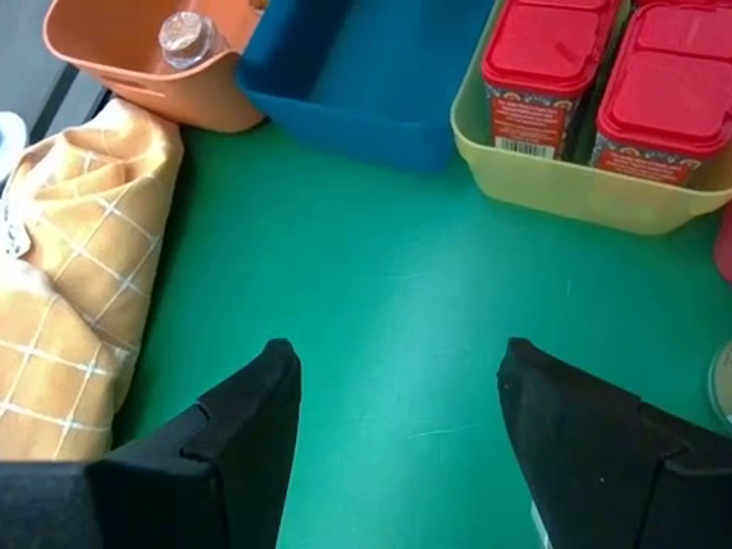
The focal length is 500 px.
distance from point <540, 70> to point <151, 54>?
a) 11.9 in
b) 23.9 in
a
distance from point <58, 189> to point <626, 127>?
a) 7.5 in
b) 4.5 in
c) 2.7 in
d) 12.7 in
d
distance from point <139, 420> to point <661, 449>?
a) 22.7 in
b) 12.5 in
b
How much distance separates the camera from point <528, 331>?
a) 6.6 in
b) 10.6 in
b
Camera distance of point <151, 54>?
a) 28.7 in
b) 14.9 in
b
